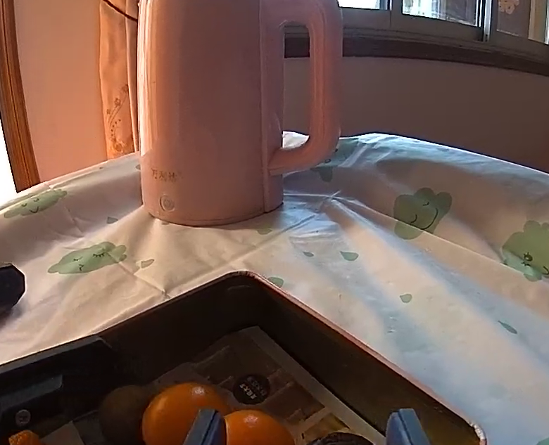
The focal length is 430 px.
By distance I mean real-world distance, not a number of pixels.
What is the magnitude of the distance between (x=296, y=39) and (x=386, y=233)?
37.56 inches

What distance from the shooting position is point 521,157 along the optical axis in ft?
5.756

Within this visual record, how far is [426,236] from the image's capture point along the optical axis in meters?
0.320

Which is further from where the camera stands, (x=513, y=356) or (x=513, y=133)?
(x=513, y=133)

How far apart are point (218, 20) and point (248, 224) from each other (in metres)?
0.176

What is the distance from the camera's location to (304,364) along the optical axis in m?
0.211

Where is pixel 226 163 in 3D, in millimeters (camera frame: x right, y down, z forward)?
(-40, -51, 363)

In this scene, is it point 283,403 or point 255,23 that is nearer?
point 283,403

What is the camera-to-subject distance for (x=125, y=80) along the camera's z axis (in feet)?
2.916

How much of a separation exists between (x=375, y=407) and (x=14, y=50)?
1046 millimetres

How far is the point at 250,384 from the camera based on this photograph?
20.5 cm

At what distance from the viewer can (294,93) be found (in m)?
1.191

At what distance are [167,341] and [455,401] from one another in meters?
0.149

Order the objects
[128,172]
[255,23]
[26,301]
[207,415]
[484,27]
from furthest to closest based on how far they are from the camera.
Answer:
[484,27] > [128,172] > [255,23] > [26,301] > [207,415]

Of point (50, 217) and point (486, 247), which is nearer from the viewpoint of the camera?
point (486, 247)

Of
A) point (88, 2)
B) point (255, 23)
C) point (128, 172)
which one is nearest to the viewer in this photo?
point (255, 23)

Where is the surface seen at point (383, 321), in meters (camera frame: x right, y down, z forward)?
(0.065, 0.058, 0.247)

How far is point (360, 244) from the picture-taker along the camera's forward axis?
327 millimetres

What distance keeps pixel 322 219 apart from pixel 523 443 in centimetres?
24.5

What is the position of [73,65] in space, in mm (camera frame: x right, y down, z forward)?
(-464, -386, 888)

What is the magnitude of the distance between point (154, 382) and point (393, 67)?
131.5 cm

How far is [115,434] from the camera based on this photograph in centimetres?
16.5

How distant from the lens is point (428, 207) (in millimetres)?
338
